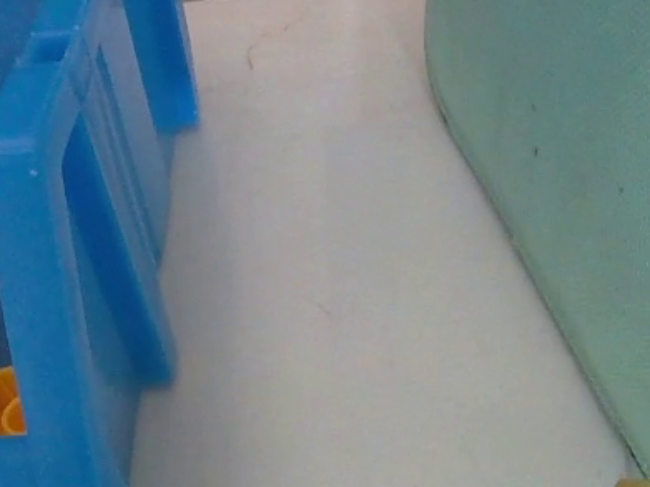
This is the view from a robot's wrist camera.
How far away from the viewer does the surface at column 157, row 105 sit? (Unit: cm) 27.1cm
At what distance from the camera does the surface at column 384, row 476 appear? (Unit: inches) 7.0in
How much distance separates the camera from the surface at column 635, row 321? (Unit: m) 0.172m
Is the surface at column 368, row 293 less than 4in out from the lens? no
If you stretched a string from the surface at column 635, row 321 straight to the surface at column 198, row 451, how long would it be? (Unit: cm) 12.3cm
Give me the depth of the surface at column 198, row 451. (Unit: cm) 18.5cm
